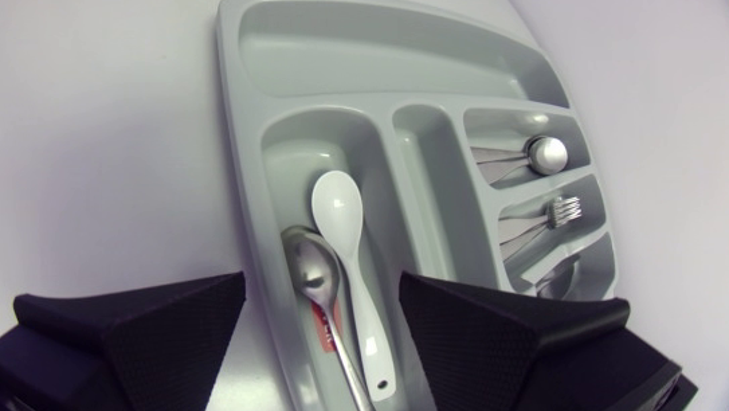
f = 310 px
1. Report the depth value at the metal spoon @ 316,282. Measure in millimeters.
It's 145 mm away.
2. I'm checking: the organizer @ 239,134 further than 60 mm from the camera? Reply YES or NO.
YES
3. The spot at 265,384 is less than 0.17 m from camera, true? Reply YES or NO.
YES
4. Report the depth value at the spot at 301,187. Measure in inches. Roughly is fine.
Around 6 in.
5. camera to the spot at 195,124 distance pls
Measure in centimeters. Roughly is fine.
The spot at 195,124 sits about 14 cm away.
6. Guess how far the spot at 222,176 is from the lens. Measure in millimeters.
It's 142 mm away.
